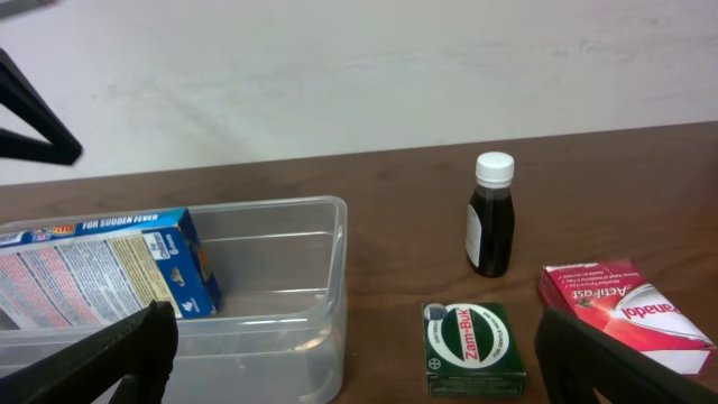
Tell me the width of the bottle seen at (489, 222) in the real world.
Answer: 3.8 centimetres.
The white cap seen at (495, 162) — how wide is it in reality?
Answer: 2.8 centimetres.
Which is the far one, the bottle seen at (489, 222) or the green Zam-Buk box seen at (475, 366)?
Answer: The bottle.
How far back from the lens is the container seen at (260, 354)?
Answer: 20.2 centimetres.
